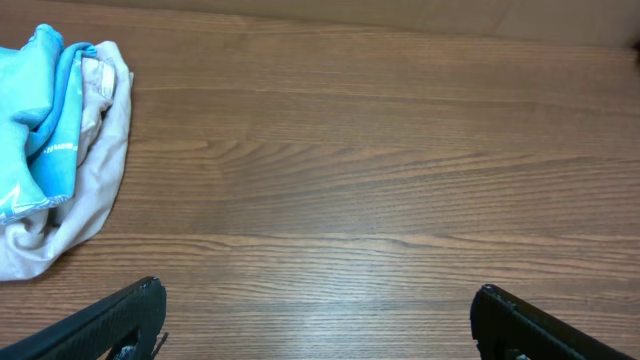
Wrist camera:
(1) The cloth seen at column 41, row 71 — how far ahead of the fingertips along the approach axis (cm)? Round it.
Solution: 26 cm more.
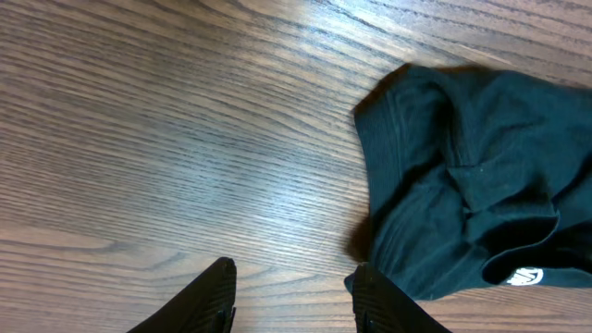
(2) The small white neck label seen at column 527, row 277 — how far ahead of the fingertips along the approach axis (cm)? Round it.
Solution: 8 cm more.
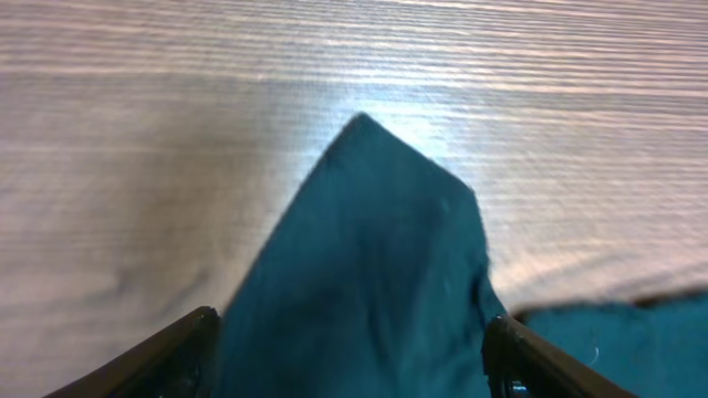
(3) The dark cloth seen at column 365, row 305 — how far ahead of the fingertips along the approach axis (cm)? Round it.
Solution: 7 cm more.
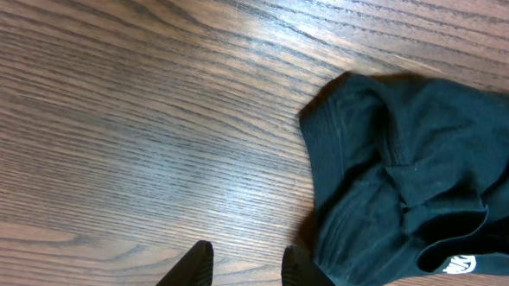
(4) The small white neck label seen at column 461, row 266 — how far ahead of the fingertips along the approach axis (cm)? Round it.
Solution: 8 cm more.
